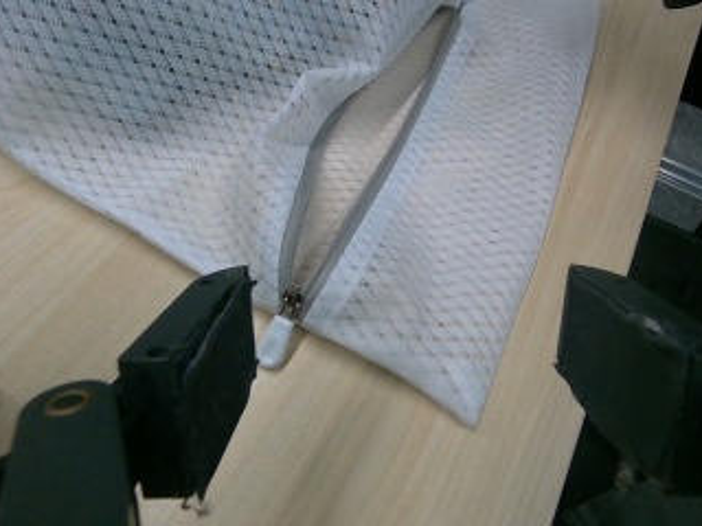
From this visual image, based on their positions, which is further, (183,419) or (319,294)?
(319,294)

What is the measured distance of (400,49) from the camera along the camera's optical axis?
246mm

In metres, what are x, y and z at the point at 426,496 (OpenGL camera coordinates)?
(0.026, -0.079, -0.158)

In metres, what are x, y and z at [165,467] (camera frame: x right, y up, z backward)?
(-0.027, -0.030, -0.070)

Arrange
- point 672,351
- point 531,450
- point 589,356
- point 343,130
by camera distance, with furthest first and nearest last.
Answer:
point 343,130
point 531,450
point 589,356
point 672,351

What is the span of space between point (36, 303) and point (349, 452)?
0.129m

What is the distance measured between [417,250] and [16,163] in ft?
0.583

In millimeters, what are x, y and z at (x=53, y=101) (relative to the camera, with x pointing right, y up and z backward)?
(-125, 68, -204)

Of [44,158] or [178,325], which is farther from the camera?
[44,158]

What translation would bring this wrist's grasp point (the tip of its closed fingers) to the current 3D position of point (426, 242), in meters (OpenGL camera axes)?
(0.018, 0.016, -0.090)

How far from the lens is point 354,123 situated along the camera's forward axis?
233 mm

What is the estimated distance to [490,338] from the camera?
186mm

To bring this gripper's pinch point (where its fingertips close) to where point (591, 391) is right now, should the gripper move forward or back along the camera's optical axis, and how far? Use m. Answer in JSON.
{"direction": "back", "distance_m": 0.029}

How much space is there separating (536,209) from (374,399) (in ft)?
0.389

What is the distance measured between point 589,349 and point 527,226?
0.139 meters

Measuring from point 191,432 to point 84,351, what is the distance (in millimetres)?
127

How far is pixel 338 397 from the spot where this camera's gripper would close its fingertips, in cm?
7.5

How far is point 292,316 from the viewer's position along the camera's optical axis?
7.00 inches

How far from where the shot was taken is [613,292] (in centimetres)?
8.2

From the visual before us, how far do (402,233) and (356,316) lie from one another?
0.045m

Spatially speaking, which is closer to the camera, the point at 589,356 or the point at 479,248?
the point at 589,356

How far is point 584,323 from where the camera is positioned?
0.283 ft

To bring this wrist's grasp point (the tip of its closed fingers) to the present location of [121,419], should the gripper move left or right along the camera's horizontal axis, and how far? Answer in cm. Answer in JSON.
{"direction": "left", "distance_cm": 4.5}

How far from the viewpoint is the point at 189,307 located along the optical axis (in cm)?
8.3

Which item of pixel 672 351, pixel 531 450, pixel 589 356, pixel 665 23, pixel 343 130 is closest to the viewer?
pixel 672 351

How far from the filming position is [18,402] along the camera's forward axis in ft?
0.539

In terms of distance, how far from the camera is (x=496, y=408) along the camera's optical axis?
0.573 ft
